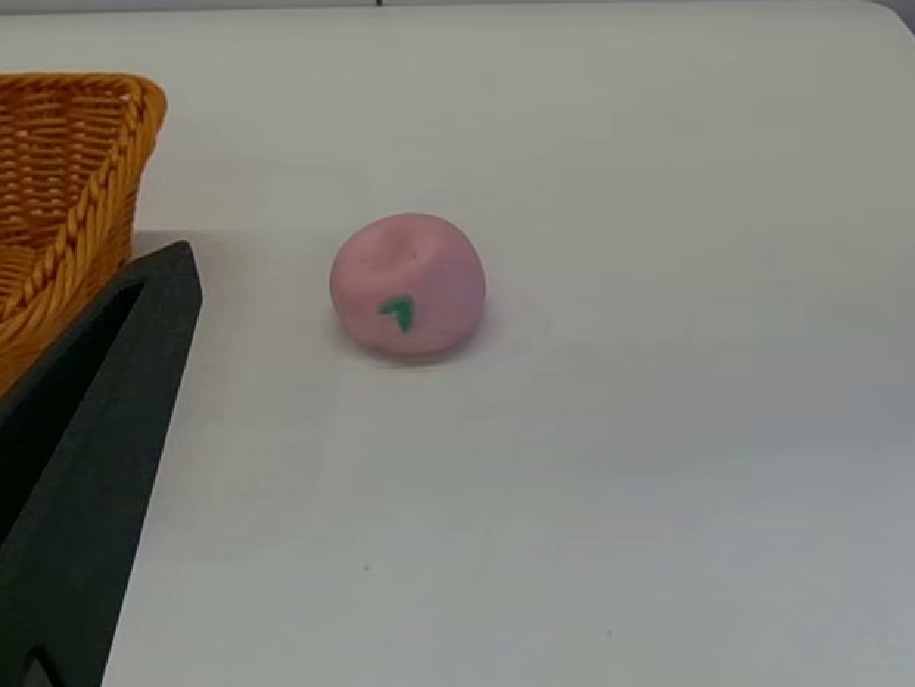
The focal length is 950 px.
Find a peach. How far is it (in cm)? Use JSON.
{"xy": [408, 283], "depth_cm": 35.0}
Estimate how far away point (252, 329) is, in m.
0.386
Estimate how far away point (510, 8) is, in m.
0.645
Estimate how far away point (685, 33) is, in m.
0.604
